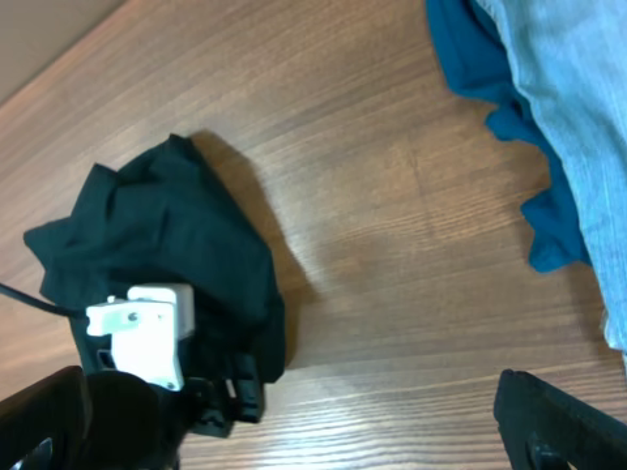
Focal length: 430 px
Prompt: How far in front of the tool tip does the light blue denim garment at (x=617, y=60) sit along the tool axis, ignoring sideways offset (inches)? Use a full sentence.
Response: The approach-axis offset between the TCP and the light blue denim garment at (x=617, y=60) is 8.4 in.

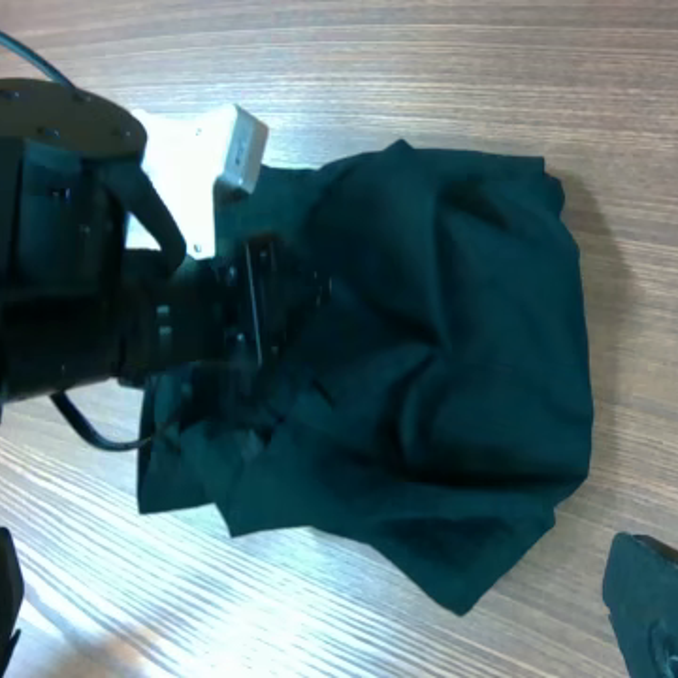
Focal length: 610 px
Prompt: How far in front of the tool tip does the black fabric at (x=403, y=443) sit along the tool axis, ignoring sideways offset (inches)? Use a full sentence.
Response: The approach-axis offset between the TCP and the black fabric at (x=403, y=443) is 9.5 in.

